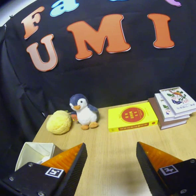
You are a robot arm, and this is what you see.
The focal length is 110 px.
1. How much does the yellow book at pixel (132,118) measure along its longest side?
That's around 10.2 in.
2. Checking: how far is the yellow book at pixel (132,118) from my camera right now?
That's 21.8 in.
